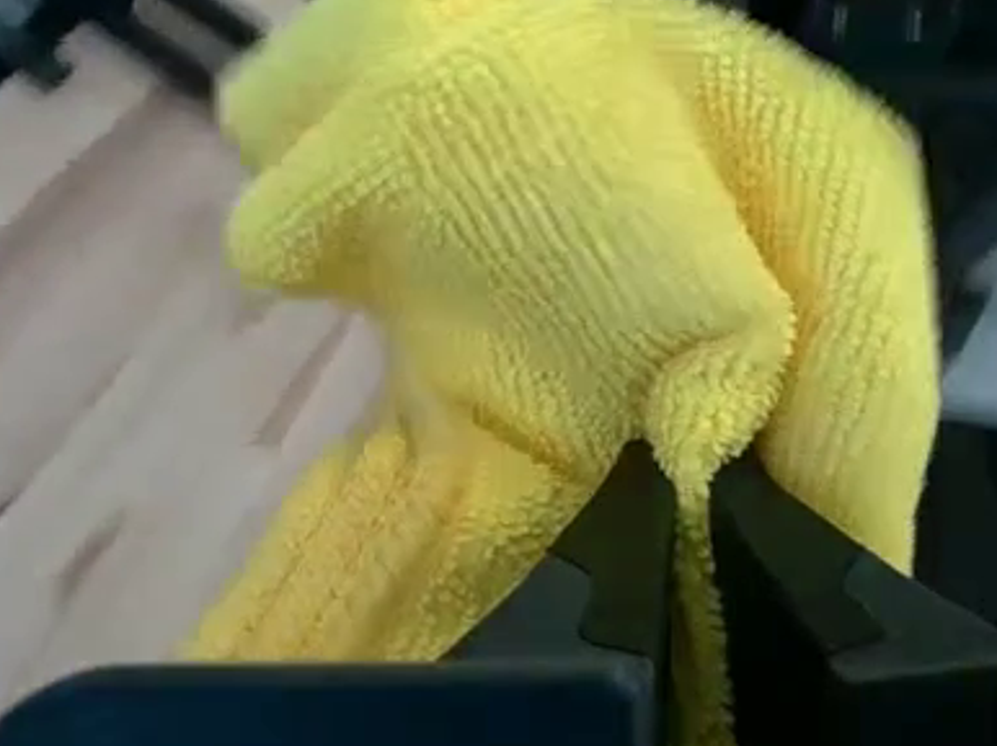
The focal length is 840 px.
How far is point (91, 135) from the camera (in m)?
0.46
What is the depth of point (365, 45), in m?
0.11
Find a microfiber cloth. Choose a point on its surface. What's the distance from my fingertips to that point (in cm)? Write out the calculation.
Where the fingertips would meet: pixel (686, 487), depth ≈ 10.9 cm
Microfiber cloth: pixel (597, 189), depth ≈ 9.8 cm
Ahead = object depth − fingertip depth = 9.8 − 10.9 = -1.1 cm
Right of the fingertips ≈ -1.1 cm
Down from the fingertips ≈ -3.7 cm
Total distance = √(ahead² + right² + down²) = √((-1.1)² + (-1.1)² + (-3.7)²) = 4.0 cm
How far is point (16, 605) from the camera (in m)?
0.35
